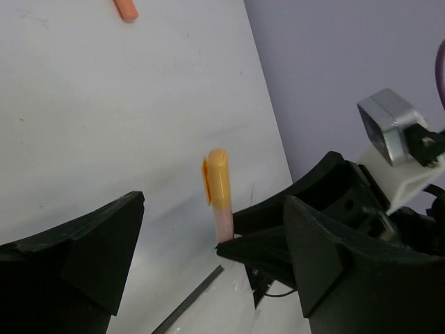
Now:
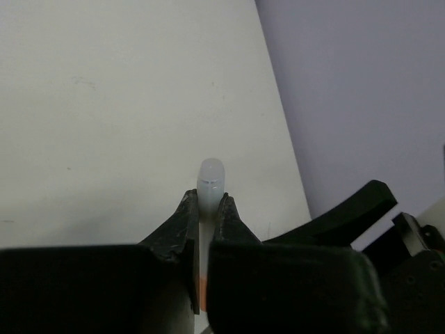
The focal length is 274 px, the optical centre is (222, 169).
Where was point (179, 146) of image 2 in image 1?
[157, 102]
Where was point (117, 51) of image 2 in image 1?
out of view
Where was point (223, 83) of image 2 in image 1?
[202, 36]
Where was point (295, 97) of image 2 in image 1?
[278, 57]
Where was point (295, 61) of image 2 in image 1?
[277, 17]
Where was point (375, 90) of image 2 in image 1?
[361, 45]
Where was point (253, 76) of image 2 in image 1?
[234, 32]
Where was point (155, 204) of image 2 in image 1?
[133, 164]
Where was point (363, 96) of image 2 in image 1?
[349, 53]
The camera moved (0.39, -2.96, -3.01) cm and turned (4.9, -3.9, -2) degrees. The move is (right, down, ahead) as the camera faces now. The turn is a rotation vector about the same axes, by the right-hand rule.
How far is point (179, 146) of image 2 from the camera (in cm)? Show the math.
Match in image 1: (157, 102)
Lens distortion: small
With the camera's turn undone = (157, 102) rotated by (-4.9, 3.9, 2) degrees = (179, 125)
Disparity in y = 125 - 146 = -21 px
Pixels from centre = 125 - 169 = -44 px
Depth = (focal length × move down - pixels from centre × move ahead) / disparity = (274 × (-2.96) - (-44) × (-3.01)) / (-21) = (-811.04 - 132.44) / (-21) = -943.48 / (-21) = 44.9 cm
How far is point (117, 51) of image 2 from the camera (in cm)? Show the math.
Match in image 1: out of view, so can't triangulate
Estimated depth ≈ 39.1 cm
